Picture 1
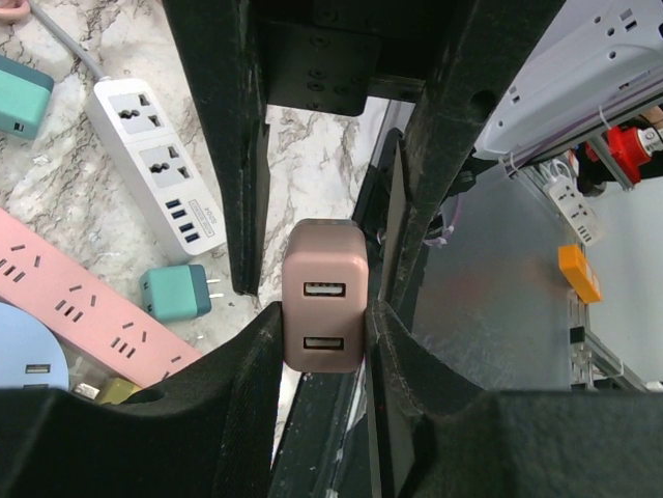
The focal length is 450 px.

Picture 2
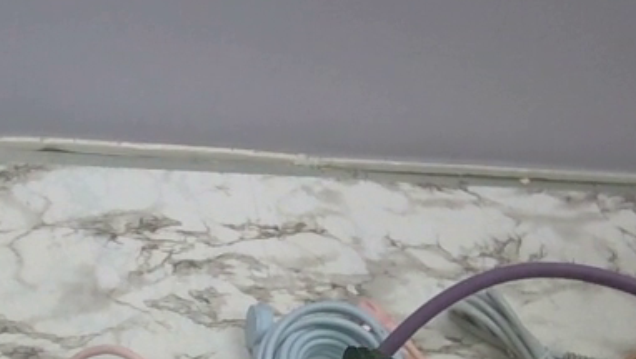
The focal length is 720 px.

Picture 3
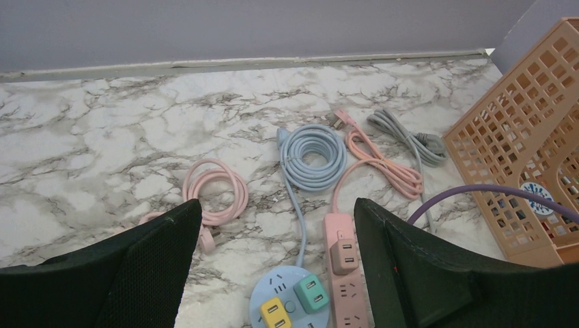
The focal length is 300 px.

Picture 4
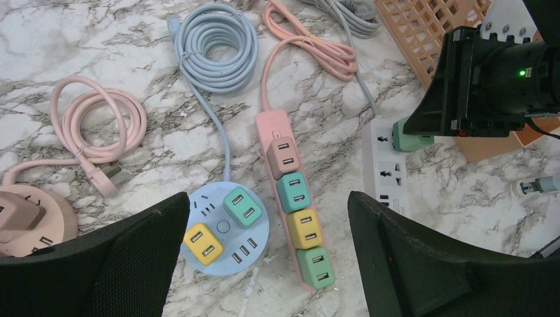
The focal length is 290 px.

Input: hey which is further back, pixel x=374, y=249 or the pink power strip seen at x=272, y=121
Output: The pink power strip seen at x=272, y=121 is further.
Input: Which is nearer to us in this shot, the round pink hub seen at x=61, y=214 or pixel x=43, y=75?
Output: Pretty sure it's the round pink hub seen at x=61, y=214.
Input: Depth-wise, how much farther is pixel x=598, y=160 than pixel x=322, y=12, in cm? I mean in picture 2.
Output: Estimated 22.6 cm.
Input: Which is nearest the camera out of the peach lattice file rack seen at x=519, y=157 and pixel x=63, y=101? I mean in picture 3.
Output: Closer: the peach lattice file rack seen at x=519, y=157
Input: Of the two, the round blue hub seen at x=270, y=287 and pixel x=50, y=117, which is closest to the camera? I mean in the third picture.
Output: Pretty sure it's the round blue hub seen at x=270, y=287.
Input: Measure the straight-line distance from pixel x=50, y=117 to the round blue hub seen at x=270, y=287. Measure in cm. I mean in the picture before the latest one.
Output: Just about 48.1 cm.
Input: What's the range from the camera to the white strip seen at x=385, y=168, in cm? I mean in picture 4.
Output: That's 38.7 cm.
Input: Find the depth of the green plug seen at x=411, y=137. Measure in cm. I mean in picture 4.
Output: That's 35.1 cm.
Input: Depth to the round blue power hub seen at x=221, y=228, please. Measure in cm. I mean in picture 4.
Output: It's roughly 33.2 cm from the lens.
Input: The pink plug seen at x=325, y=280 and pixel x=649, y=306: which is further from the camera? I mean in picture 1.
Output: Pixel x=649, y=306 is the more distant one.
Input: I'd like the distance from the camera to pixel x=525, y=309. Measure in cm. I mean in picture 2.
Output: I'd estimate 72.0 cm.
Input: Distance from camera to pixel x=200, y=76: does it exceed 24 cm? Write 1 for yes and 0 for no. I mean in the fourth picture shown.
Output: 1
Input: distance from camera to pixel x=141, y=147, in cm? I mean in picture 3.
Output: Its depth is about 51.2 cm.
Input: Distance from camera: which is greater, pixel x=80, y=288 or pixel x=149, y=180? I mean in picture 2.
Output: Pixel x=149, y=180 is further away.
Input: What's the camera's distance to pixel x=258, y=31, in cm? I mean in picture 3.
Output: It's 60.8 cm away.
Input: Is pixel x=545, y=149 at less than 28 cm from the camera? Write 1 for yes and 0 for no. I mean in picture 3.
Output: 0
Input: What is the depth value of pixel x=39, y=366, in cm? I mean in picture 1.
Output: The camera is 28.0 cm from pixel x=39, y=366.
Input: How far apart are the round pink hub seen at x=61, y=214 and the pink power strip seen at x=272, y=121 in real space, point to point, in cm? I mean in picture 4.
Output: The distance is about 26.2 cm.
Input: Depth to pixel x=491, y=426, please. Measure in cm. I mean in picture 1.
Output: I'd say 3.3 cm.
